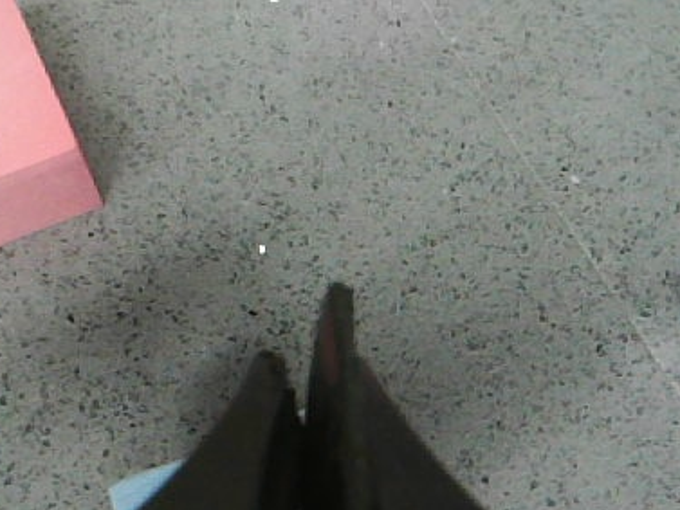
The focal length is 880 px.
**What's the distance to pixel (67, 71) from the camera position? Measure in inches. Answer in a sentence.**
The depth of pixel (67, 71) is 12.6 inches.

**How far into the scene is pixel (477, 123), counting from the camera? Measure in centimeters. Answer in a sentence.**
The camera is separated from pixel (477, 123) by 33.8 centimeters.

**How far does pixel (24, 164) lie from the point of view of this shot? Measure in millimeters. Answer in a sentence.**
Pixel (24, 164) is at a depth of 249 millimeters.

